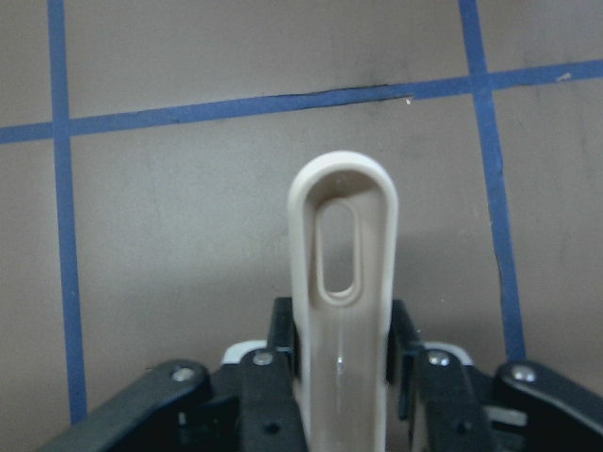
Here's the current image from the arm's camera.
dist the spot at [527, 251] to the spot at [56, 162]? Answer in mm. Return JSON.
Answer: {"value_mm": 270}
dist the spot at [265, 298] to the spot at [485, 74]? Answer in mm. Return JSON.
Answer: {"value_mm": 173}
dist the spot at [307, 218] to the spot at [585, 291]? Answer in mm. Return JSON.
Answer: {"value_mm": 176}
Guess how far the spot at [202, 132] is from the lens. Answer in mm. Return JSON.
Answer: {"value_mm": 252}
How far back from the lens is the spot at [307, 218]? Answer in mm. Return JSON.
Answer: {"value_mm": 140}
